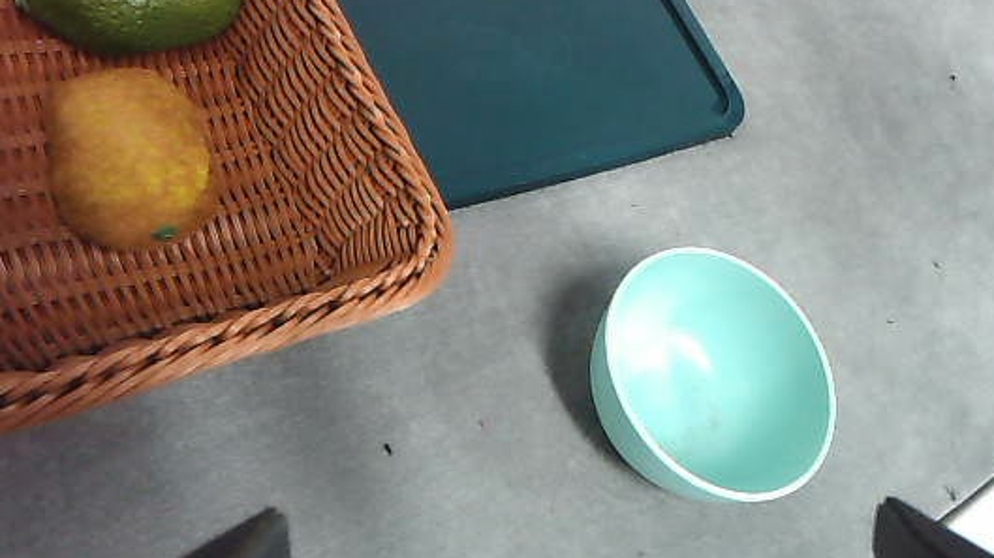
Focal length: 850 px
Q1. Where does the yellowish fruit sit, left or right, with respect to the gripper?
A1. left

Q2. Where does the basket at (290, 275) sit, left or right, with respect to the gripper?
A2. left

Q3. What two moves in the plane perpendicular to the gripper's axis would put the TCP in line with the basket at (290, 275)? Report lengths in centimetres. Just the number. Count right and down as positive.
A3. (-12.4, 3.5)

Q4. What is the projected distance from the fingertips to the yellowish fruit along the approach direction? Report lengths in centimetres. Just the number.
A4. 19.2

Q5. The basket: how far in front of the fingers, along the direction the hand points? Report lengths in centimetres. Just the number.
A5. 23.6

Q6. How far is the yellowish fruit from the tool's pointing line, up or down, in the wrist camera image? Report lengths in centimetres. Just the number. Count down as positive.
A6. -2.0

